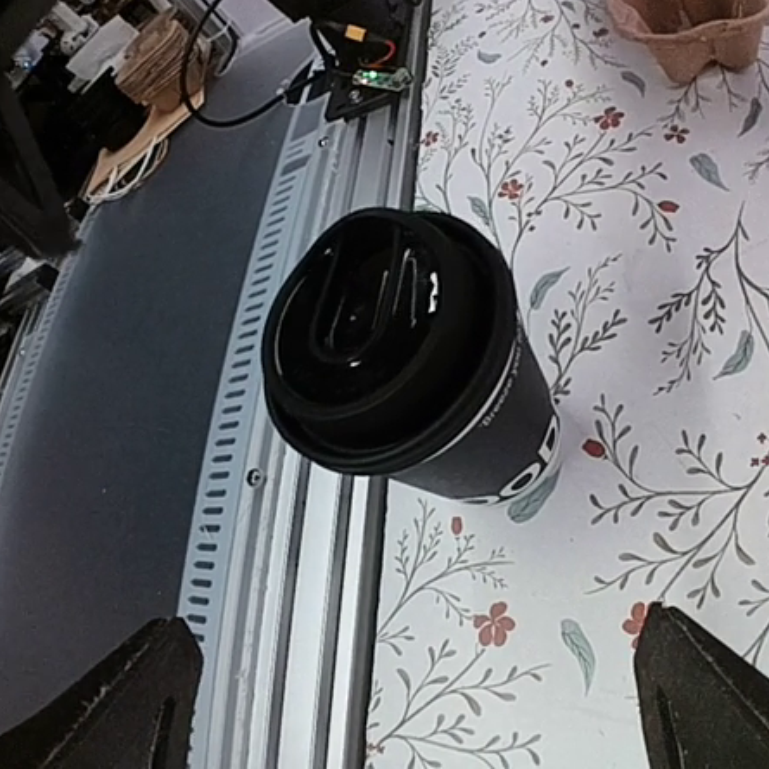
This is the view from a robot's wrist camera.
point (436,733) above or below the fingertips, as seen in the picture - Below
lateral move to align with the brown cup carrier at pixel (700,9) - Right by 20 centimetres
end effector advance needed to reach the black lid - 9 centimetres
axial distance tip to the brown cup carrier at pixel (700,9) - 31 centimetres
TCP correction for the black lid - Left by 1 centimetre, up by 2 centimetres
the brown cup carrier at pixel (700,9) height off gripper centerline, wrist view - Up by 16 centimetres
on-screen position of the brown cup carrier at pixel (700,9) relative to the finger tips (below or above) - Above
